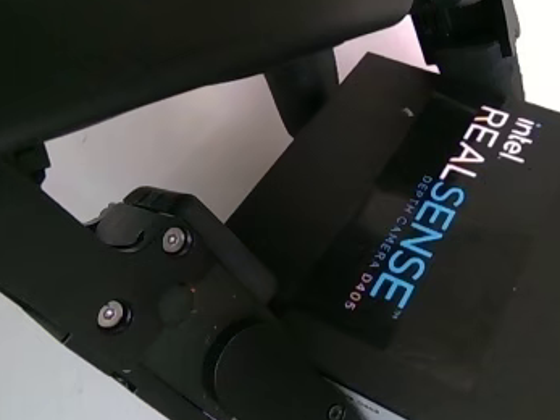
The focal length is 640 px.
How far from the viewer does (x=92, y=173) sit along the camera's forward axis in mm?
238

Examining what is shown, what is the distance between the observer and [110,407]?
0.20 metres

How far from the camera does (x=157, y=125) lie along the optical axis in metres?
0.25

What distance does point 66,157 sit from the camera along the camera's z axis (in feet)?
0.79

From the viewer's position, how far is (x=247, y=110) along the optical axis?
25.3 cm

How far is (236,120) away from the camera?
0.25 m

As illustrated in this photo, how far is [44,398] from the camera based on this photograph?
20.5 centimetres

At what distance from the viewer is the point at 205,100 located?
0.25 meters
